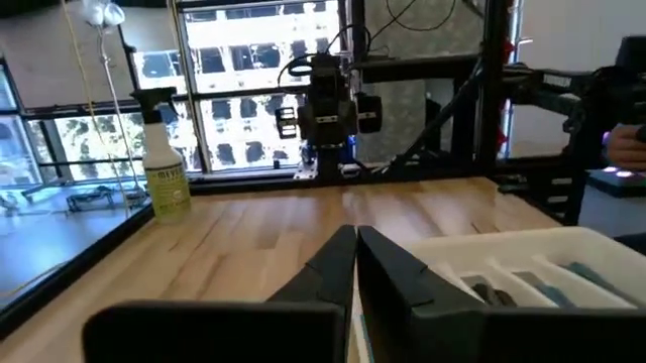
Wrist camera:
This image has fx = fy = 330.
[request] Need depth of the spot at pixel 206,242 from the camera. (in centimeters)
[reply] 56.2 centimeters
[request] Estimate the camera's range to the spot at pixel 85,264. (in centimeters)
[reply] 50.2 centimeters
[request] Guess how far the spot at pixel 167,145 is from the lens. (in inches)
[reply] 24.6 inches
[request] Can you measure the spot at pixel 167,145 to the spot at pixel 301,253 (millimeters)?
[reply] 346 millimeters
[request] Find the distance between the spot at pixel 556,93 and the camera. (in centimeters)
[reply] 89.6 centimeters
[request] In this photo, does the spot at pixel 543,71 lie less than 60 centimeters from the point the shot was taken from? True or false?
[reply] False
